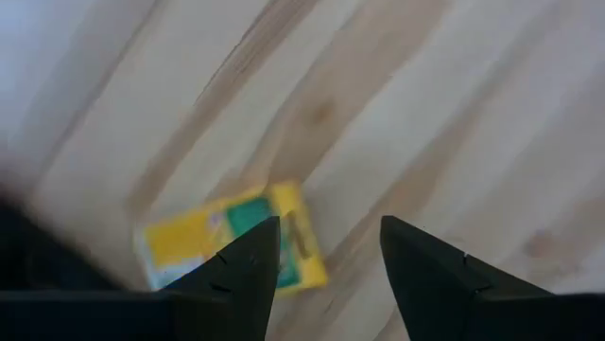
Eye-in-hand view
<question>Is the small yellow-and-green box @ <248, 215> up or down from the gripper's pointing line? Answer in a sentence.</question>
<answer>In the tool frame, the vertical direction toward the small yellow-and-green box @ <248, 215> is down.</answer>
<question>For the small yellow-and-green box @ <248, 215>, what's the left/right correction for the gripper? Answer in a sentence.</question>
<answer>I need to move sideways to line up with the small yellow-and-green box @ <248, 215>, and the move is 4.8 cm to the left.</answer>
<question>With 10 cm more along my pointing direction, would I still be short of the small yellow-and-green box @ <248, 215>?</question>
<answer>no</answer>
